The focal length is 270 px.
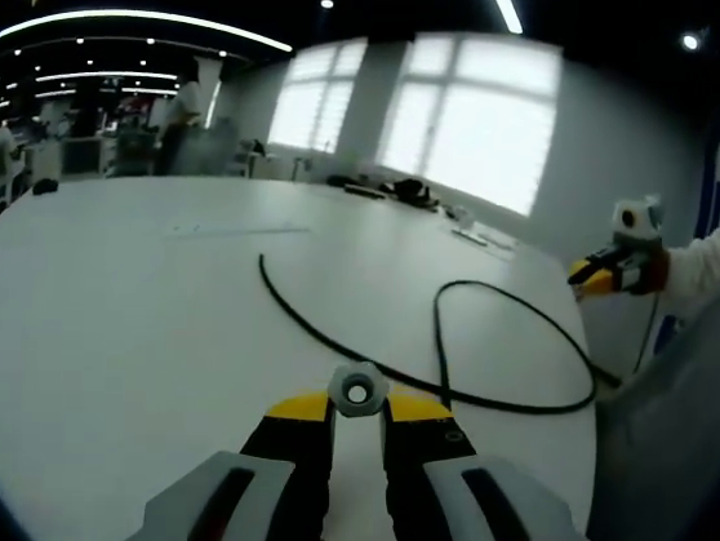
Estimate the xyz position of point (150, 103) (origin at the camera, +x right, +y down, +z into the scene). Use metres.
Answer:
(-4.391, -3.501, 3.646)

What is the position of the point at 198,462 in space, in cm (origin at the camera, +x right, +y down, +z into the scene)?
(-8.7, 10.5, 10.1)

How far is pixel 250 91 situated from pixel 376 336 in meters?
5.617

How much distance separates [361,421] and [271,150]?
4.462m

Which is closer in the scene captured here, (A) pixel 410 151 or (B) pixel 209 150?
(B) pixel 209 150

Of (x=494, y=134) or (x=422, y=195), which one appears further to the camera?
(x=494, y=134)

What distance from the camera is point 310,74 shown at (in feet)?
10.461

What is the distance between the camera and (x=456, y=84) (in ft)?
6.885

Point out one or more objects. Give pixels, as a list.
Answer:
- grey cable gland [360, 387]

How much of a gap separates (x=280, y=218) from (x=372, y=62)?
10.300ft

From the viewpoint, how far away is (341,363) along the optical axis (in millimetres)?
218

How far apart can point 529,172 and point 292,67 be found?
12.437 feet

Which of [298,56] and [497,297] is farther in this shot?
[298,56]

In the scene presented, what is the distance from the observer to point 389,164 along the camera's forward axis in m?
2.738

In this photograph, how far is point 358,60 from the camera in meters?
2.696

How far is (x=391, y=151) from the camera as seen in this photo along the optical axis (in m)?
2.691

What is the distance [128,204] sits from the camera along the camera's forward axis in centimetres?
41.1

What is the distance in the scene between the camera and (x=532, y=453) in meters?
0.151
